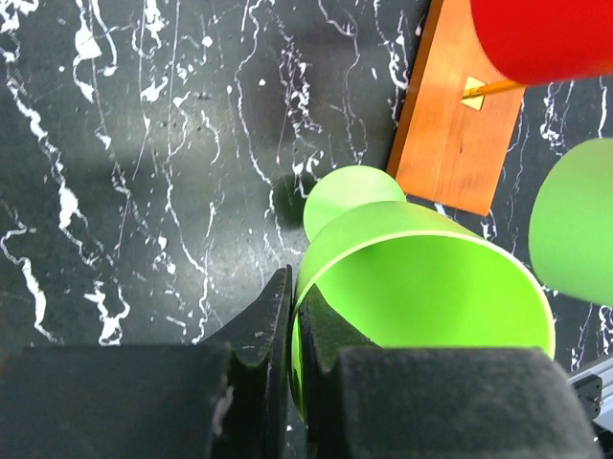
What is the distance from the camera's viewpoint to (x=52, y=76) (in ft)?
0.801

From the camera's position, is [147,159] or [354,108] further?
[354,108]

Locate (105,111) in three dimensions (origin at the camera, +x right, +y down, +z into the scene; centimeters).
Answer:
(-13.5, -8.4, 25.9)

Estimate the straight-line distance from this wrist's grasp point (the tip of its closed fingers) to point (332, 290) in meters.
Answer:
0.030

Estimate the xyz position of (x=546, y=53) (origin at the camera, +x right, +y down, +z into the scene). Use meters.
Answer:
(0.093, -0.067, 0.139)

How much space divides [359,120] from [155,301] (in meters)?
0.229

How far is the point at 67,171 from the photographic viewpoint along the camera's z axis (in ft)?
0.844

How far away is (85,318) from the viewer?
27.9 cm

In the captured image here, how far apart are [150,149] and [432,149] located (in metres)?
0.238

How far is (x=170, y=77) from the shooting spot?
27.0cm

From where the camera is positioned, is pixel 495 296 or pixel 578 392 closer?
pixel 495 296

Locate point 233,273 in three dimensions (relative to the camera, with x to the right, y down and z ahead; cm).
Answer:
(-5.5, 3.4, 31.3)

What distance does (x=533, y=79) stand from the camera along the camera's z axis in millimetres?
156

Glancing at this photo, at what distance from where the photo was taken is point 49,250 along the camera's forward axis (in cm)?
26.2

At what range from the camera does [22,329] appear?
0.869ft

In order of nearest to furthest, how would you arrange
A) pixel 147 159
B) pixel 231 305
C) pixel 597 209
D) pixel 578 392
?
pixel 597 209 < pixel 147 159 < pixel 231 305 < pixel 578 392

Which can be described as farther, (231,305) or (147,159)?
(231,305)

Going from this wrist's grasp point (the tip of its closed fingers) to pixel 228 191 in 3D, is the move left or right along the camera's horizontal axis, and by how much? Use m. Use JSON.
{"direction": "left", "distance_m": 0.055}

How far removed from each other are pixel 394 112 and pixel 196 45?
0.177 m

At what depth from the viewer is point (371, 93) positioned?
32.8 centimetres

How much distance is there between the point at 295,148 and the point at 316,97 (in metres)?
0.046

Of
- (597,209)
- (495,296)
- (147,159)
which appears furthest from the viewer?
(147,159)

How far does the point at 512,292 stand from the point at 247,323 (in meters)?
0.088

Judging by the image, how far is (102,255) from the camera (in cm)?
27.5

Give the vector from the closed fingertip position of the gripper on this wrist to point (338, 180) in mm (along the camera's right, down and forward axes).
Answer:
(29, -55, 110)

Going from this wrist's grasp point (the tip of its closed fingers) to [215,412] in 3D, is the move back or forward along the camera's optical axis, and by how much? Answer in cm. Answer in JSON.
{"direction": "back", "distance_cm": 11.5}

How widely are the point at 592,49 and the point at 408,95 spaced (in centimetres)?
21.6
